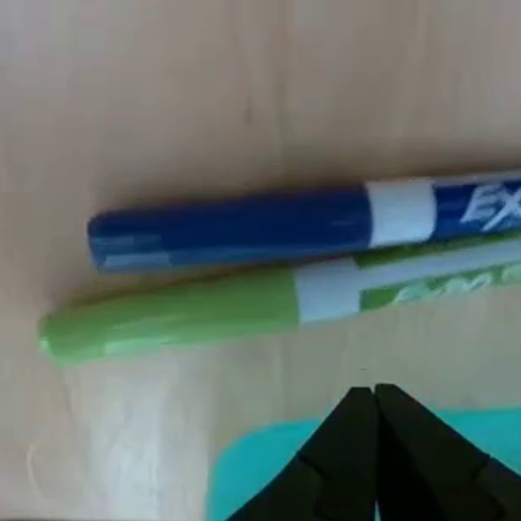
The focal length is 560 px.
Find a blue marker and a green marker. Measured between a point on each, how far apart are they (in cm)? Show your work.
Blue marker: pixel (269, 228), depth ≈ 9.2 cm
Green marker: pixel (281, 299), depth ≈ 10.5 cm
Offset across the image ≈ 1.1 cm
Depth offset = 10.5 − 9.2 = 1.3 cm
Total distance = √(offset across the image² + depth offset²) = √(1.1² + 1.3²) = 1.7 cm
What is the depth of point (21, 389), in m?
0.116
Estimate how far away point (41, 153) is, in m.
0.088
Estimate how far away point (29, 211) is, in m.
0.094
